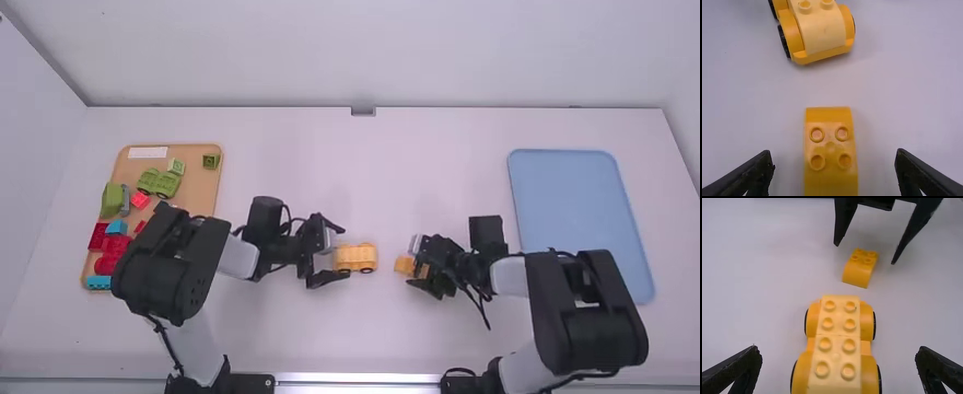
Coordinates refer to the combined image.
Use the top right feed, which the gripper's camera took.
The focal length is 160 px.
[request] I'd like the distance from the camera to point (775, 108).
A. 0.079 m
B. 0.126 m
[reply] B
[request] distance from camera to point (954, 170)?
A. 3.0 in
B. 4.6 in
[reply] B
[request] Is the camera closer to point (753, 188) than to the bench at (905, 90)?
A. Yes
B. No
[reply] A
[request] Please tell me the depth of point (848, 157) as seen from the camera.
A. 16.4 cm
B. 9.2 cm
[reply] B
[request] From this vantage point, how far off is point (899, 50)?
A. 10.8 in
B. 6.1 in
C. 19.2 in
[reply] B
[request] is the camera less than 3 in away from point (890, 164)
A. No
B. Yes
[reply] A
